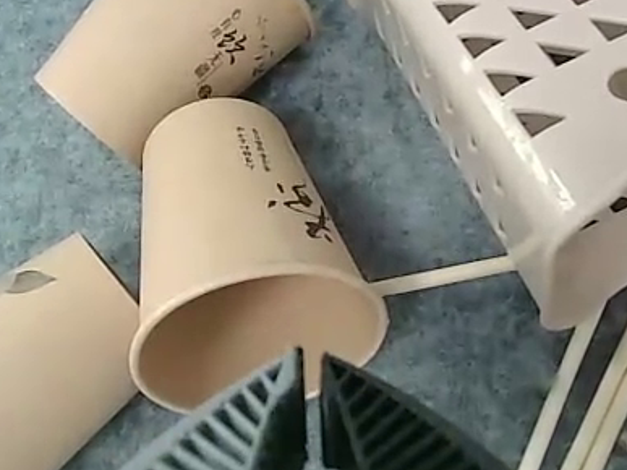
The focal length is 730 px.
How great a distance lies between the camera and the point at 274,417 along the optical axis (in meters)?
0.11

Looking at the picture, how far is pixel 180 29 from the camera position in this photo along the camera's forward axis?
0.26m

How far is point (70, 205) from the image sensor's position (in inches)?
12.20

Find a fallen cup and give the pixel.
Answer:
(243, 279)

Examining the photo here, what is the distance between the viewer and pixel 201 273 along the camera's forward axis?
0.19m

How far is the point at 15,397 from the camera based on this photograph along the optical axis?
22.5cm

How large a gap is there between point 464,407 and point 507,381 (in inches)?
0.65

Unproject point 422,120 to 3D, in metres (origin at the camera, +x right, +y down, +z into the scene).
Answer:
(0.040, -0.043, 0.271)

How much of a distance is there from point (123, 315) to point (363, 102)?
117 millimetres

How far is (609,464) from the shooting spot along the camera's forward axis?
0.705 ft

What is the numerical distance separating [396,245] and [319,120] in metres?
0.06

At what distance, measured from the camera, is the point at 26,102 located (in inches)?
13.16

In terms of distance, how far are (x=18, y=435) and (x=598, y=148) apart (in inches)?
7.23

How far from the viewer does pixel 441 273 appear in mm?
249

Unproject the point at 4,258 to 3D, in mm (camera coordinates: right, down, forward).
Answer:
(-125, 10, 311)
